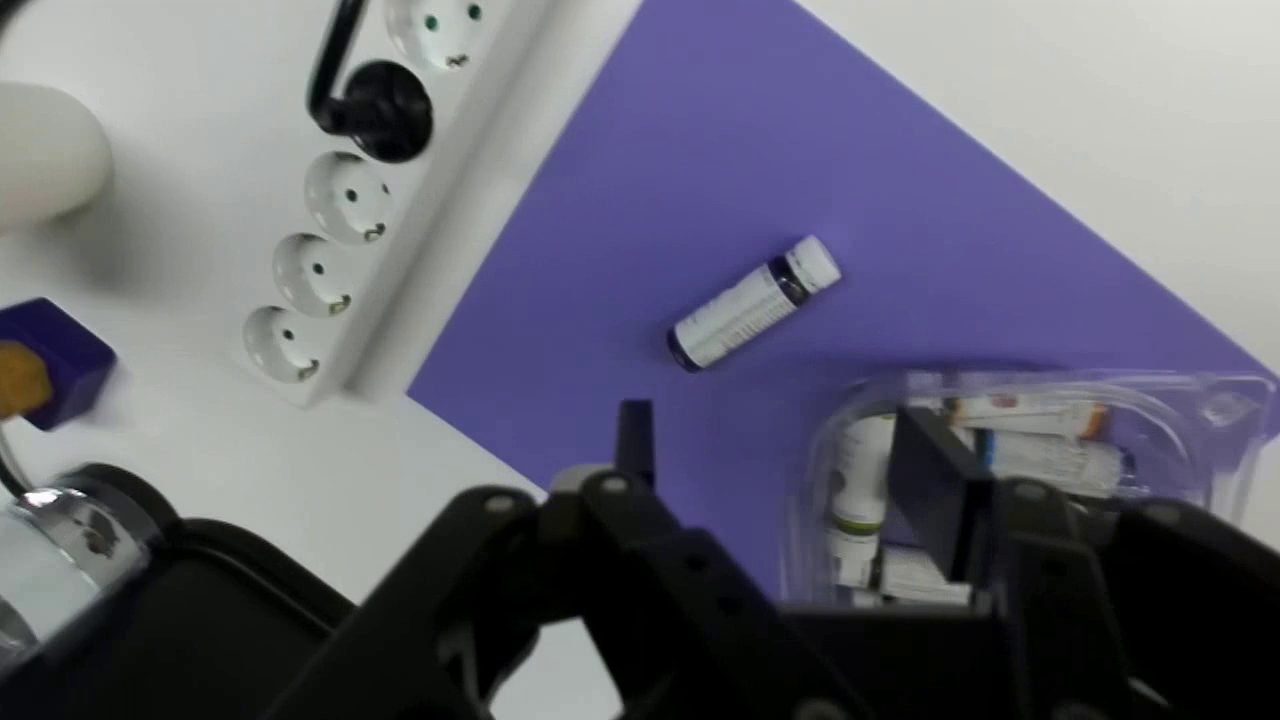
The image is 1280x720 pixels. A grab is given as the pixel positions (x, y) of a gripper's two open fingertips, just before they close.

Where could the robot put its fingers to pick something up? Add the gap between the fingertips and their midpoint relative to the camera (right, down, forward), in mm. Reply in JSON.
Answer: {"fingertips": [[720, 260], [778, 338]], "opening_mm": 45, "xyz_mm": [48, -28, 330]}

